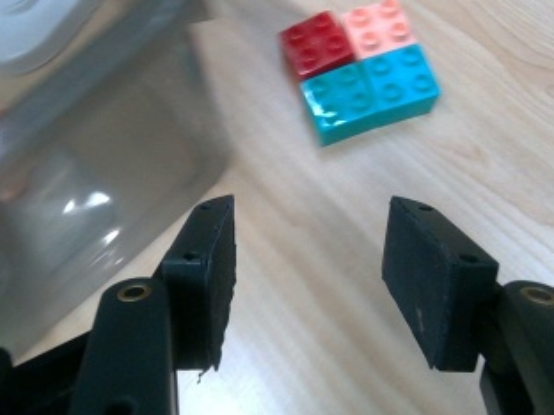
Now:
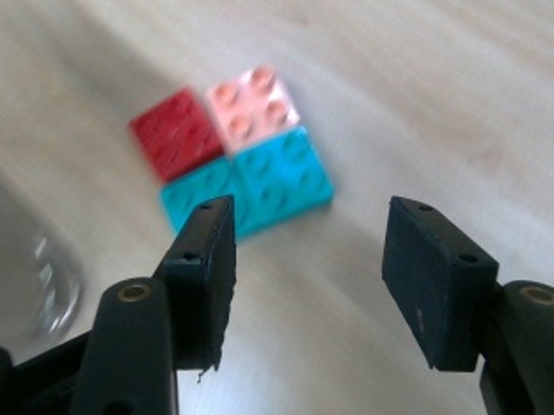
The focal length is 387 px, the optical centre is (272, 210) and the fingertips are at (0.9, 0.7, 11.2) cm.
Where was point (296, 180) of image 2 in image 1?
[410, 82]
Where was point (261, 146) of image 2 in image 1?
[385, 55]
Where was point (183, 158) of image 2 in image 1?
[321, 61]
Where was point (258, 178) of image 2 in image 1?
[380, 78]
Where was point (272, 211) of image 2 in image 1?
[390, 103]
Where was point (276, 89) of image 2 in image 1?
[399, 15]
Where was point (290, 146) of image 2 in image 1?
[408, 56]
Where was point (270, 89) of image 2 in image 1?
[395, 15]
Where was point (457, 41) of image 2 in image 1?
[546, 0]
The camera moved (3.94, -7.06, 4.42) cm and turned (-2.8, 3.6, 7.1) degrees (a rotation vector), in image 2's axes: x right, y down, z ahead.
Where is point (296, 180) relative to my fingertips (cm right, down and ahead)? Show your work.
In image 1: (410, 82)
Lens distortion: small
Without the rotation = (410, 82) rotated by (2.8, -3.6, -7.1) degrees = (368, 49)
Disparity in y = 49 − 180 = -131 px
Pixels from centre = 49 − 210 = -161 px
Depth = (focal length × move down − pixels from centre × move ahead) / disparity = (387 × (-7.06) − (-161) × 4.42) / (-131) = (-2732.22 − (-711.62)) / (-131) = -2020.6 / (-131) = 15.4 cm
Right of the camera = (x − centre x) × depth / focal length = (296 − 272) × 15.4 / 387 = 1.0 cm
Down from the camera = (y − centre y) × depth / focal length = (180 − 210) × 15.4 / 387 = -1.2 cm
From the fingertips = (right, down, depth) − fingertips = (1.0, -1.2, 15.4) − (0.9, 0.7, 11.2) = (0.1, -1.9, 4.2) cm
If I closed now, would that point be between the fingertips? no
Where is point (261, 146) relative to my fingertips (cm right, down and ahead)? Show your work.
In image 1: (385, 55)
Lens distortion: small
Without the rotation = (385, 55) rotated by (2.8, -3.6, -7.1) degrees = (340, 24)
Disparity in y = 24 − 146 = -122 px
Pixels from centre = 24 − 210 = -186 px
Depth = (focal length × move down − pixels from centre × move ahead) / disparity = (387 × (-7.06) − (-186) × 4.42) / (-122) = (-2732.22 − (-822.12)) / (-122) = -1910.1 / (-122) = 15.7 cm
Right of the camera = (x − centre x) × depth / focal length = (261 − 272) × 15.7 / 387 = -0.4 cm
Down from the camera = (y − centre y) × depth / focal length = (146 − 210) × 15.7 / 387 = -2.6 cm
From the fingertips = (right, down, depth) − fingertips = (-0.4, -2.6, 15.7) − (0.9, 0.7, 11.2) = (-1.3, -3.3, 4.5) cm
If I closed now, would that point be between the fingertips? no
